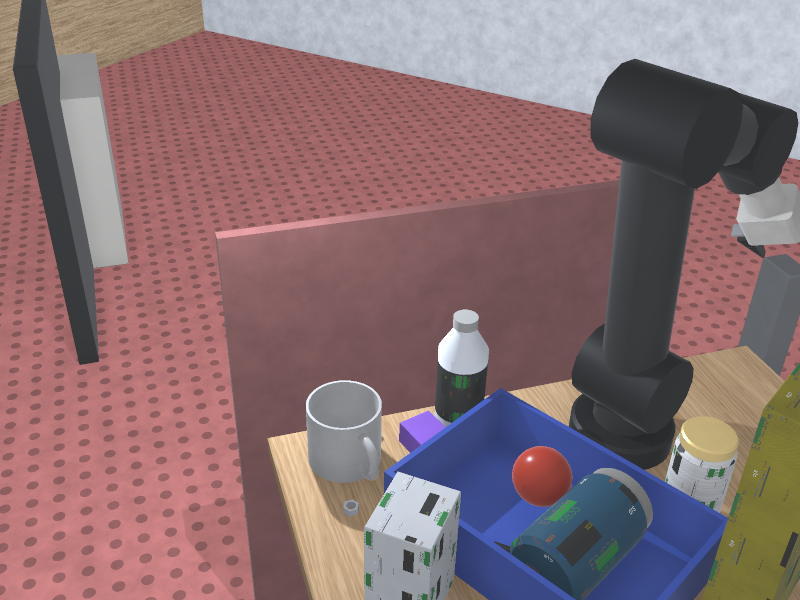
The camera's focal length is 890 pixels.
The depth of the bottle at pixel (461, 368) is 105cm.
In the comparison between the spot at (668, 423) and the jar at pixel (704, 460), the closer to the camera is the jar at pixel (704, 460).
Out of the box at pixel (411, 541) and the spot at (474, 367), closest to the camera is the box at pixel (411, 541).
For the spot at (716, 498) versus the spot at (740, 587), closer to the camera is the spot at (740, 587).
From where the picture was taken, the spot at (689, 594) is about 88cm away.
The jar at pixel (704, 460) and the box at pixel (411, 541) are 33cm apart.
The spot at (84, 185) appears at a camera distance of 268cm.
